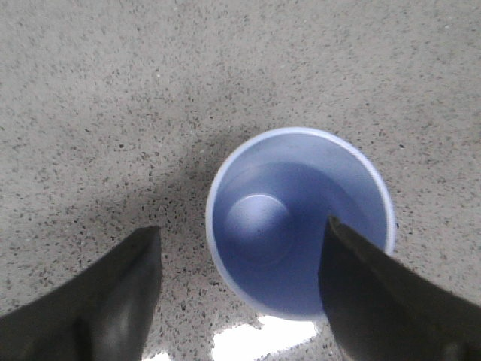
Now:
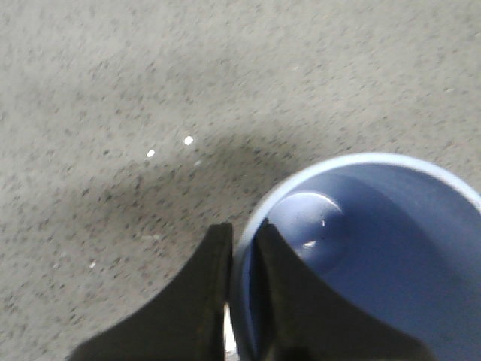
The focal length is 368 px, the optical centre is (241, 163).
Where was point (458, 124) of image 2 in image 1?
[438, 106]
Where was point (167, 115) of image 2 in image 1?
[173, 111]
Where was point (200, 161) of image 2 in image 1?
[204, 149]
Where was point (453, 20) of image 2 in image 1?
[427, 14]
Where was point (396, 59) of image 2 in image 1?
[376, 52]
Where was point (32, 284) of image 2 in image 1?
[62, 261]
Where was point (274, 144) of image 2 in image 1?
hidden
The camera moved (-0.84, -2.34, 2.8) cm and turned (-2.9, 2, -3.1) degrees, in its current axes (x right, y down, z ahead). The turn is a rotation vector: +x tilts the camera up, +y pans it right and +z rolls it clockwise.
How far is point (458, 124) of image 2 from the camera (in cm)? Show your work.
Same point in image 1: (438, 106)
Lens distortion: small
Corrected for the turn = (438, 106) rotated by (2.9, -2, 3.1) degrees = (427, 98)
Parallax in x = 427 − 458 = -31 px
Pixels from centre = 427 − 241 = 186 px
Depth = (focal length × move right − pixels from centre × move ahead) ÷ parallax = (368 × (-0.84) − 186 × 2.8) ÷ (-31) = (-309.12 − 520.8) ÷ (-31) = -829.92 ÷ (-31) = 26.8 cm
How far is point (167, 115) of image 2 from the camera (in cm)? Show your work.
Same point in image 1: (173, 111)
Lens distortion: small
Corrected for the turn = (173, 111) rotated by (2.9, -2, 3.1) degrees = (162, 87)
Parallax in y = 87 − 115 = -28 px
Pixels from centre = 87 − 163 = -76 px
Depth = (focal length × move down − pixels from centre × move ahead) ÷ parallax = (368 × (-2.34) − (-76) × 2.8) ÷ (-28) = (-861.12 − (-212.8)) ÷ (-28) = -648.32 ÷ (-28) = 23.2 cm
